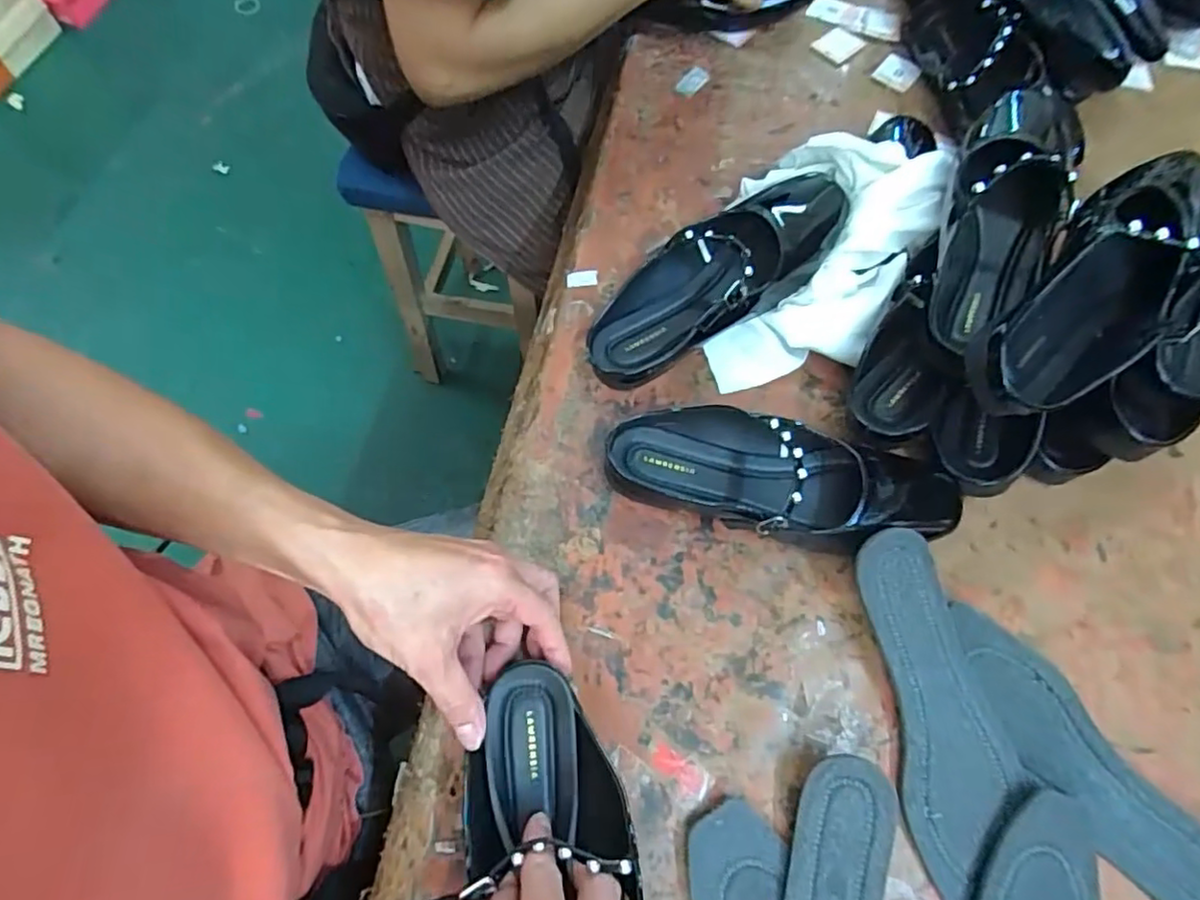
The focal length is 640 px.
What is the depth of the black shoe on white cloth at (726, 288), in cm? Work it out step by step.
Edge pixels: (588, 359), (839, 185)
True size across the line of sight ≈ 24.0 cm
Size in the image = sqrt((839 - 588)^2 + (359 - 185)^2) = 305 px
Depth = focal length * true size / size in the image = 640 * 24.0 / 305 = 50.4 cm
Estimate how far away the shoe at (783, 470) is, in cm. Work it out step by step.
Edge pixels: (610, 433), (958, 526)
True size across the line of sight ≈ 24.8 cm
Size in the image = sqrt((958 - 610)^2 + (526 - 433)^2) = 360 px
Depth = focal length * true size / size in the image = 640 * 24.8 / 360 = 44.1 cm
